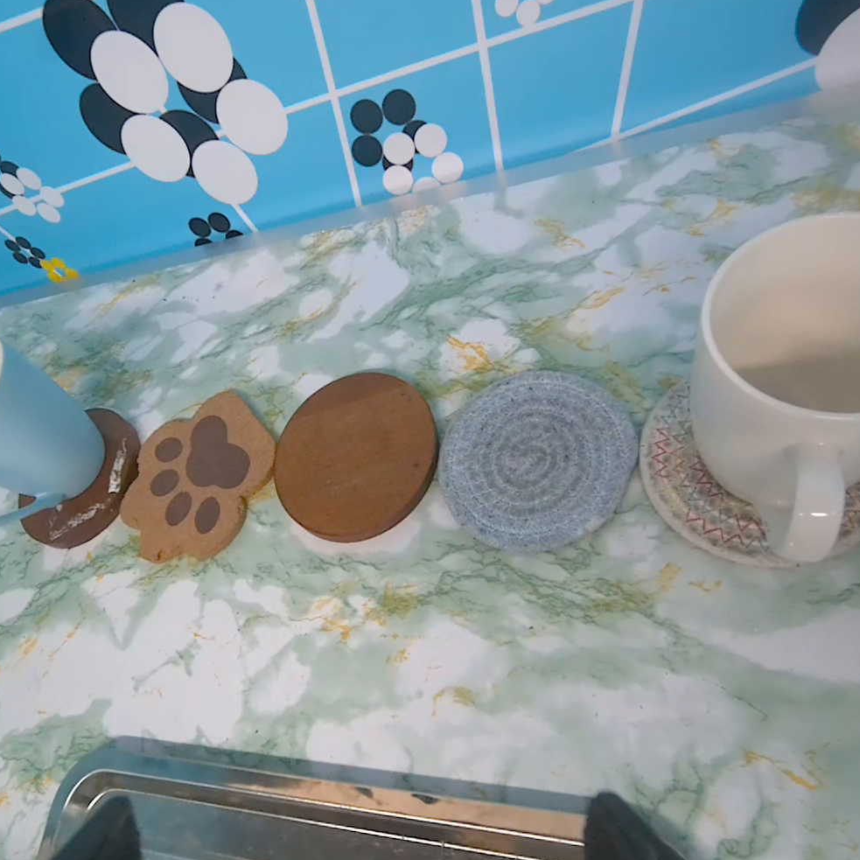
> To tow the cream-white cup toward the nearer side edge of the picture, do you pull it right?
Yes.
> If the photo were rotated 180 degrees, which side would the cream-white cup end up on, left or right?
Left.
